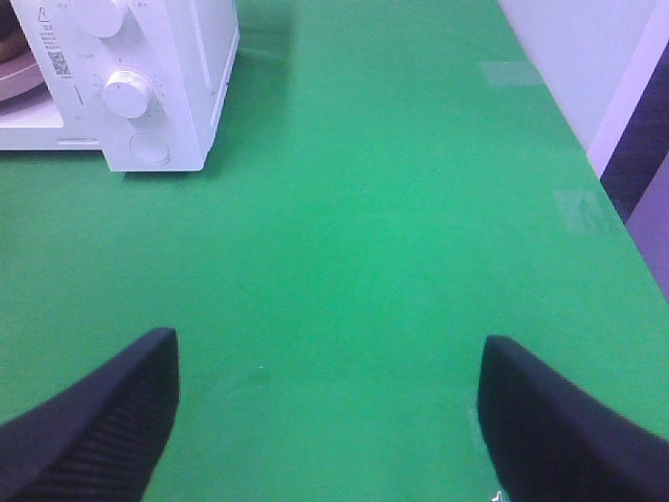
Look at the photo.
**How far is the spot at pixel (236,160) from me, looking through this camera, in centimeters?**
About 54.0 cm.

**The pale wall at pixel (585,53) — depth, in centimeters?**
Maybe 55.9 cm.

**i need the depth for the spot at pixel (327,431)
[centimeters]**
Estimated at 34.9 cm.

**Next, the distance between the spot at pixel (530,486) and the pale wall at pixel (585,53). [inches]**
Roughly 22.3 in in a straight line.

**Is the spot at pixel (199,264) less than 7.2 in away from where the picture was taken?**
nope

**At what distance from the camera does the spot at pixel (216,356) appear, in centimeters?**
I'd estimate 38.7 cm.

